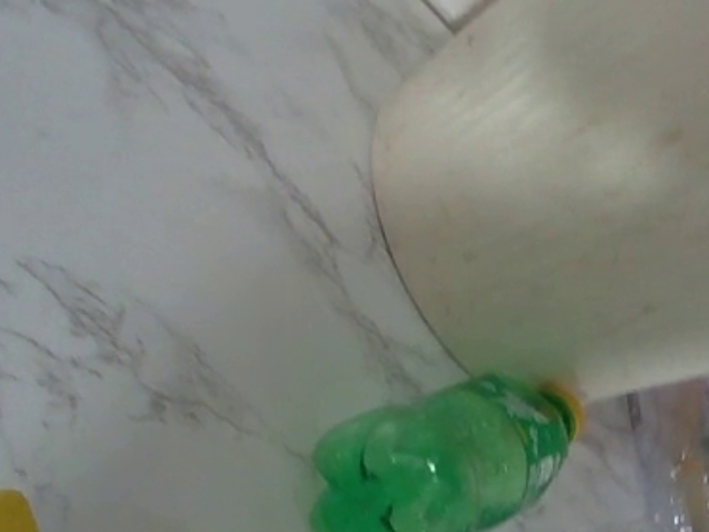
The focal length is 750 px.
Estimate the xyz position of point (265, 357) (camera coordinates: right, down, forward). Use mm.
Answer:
(-35, 37, 300)

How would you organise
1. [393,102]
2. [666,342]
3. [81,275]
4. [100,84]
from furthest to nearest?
[393,102] > [666,342] > [100,84] > [81,275]

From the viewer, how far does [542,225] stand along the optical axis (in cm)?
32.0

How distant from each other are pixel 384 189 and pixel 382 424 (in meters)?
0.151

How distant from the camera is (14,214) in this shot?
9.88 inches

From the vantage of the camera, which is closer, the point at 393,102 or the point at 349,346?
the point at 349,346

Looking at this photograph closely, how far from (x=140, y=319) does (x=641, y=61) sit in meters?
0.209

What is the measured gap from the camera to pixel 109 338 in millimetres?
256

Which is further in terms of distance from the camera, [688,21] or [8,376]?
[688,21]

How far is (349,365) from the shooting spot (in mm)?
330

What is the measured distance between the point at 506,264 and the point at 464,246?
2.3 centimetres

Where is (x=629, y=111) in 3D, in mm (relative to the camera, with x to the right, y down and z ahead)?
(107, -60, 285)

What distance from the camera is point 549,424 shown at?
0.309 meters

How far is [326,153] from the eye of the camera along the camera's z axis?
37.7 cm

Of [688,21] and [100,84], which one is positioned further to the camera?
[100,84]

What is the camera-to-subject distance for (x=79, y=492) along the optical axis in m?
0.229

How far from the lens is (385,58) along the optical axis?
1.484 ft

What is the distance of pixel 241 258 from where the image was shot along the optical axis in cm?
31.1

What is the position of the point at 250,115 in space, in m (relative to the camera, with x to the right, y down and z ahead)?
(-0.047, -0.068, 0.349)

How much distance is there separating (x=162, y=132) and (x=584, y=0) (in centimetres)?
18.0

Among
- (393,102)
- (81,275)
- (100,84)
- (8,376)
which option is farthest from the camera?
(393,102)

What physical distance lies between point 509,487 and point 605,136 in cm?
14.3

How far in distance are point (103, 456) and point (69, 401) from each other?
2.0 centimetres
